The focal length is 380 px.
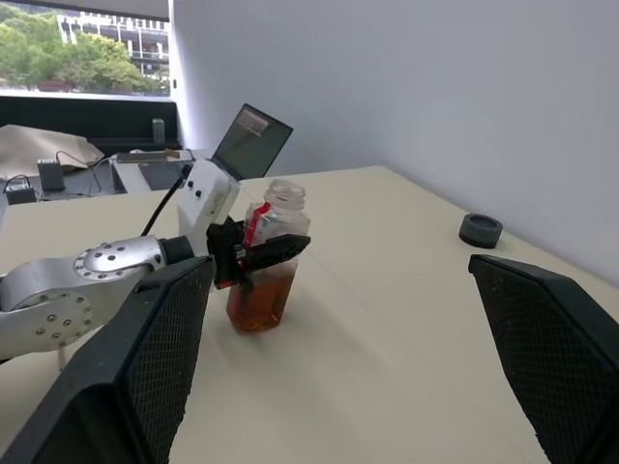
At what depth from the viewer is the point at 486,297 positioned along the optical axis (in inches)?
3.78

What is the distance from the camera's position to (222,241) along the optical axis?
32.8cm

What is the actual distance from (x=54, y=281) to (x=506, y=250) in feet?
2.03

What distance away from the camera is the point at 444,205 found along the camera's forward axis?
759mm

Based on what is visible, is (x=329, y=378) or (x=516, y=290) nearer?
(x=516, y=290)

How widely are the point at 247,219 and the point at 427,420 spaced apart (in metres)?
0.24

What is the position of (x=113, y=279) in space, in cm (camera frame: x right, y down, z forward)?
(-13.8, 3.3, 27.6)

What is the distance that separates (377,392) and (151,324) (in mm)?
327

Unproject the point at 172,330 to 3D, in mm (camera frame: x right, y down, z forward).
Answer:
(-25, 19, 74)

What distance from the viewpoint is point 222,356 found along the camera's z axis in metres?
0.36

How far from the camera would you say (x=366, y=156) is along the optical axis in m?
0.96

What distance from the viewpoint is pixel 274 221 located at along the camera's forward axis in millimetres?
344

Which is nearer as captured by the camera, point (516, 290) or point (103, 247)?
point (516, 290)

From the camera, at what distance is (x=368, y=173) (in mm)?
872

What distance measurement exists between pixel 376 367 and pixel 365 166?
666mm

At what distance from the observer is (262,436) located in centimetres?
30.0

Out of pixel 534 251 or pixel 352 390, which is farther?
pixel 534 251

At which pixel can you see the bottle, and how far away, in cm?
(259, 301), 37.6 cm
